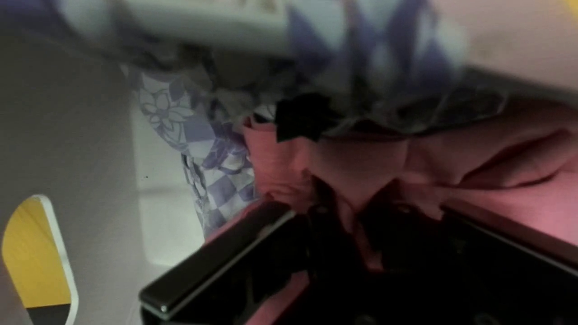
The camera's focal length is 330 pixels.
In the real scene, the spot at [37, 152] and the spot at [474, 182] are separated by 18.5 cm, point to point.
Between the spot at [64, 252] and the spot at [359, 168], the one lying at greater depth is the spot at [64, 252].
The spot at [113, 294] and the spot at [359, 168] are 22.3 cm apart.
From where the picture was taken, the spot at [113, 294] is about 25.3 cm away.
